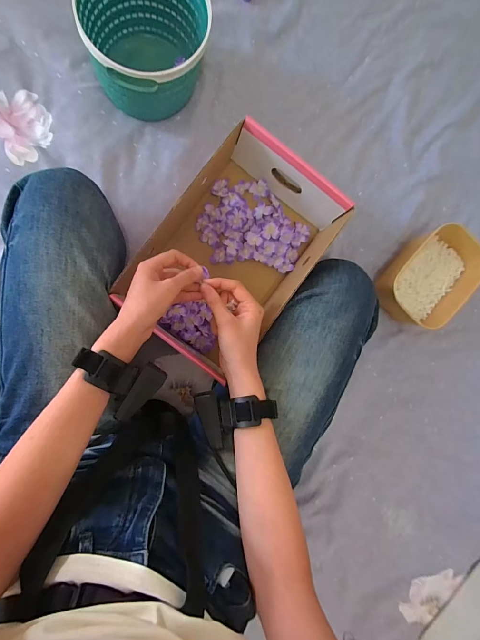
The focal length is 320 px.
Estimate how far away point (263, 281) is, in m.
0.455
